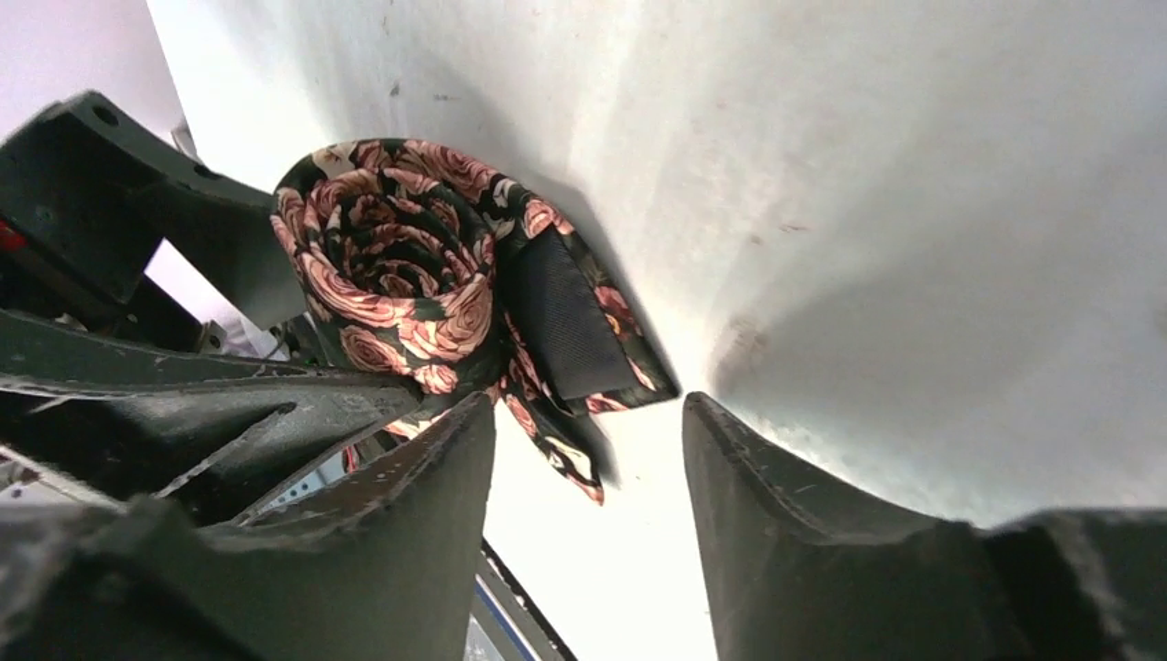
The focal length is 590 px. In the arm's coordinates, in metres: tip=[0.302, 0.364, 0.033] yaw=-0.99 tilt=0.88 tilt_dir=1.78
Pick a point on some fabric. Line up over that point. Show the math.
Fabric: pixel (406, 226)
Spot straight below the gripper: (643, 367)
Gap right in the picture ≈ -0.089 m
Gap up in the picture ≈ 0.019 m
Picture right, in the arm's axes = (cos(yaw), sin(yaw)) = (cos(-0.99), sin(-0.99)) = (0.549, -0.836)
Picture up, in the arm's axes = (-sin(yaw), cos(yaw)) = (0.836, 0.549)
Move = gap right · picture right + gap up · picture up = -0.089 · (0.549, -0.836) + 0.019 · (0.836, 0.549) = (-0.033, 0.085) m
Target = tip + move = (0.302, 0.364) + (-0.033, 0.085) = (0.269, 0.449) m
Distance to move = √((-0.033)² + 0.085²) = 0.091 m
Lined up before moving (within 0.02 m)? 0.091 ≥ 0.02, so no
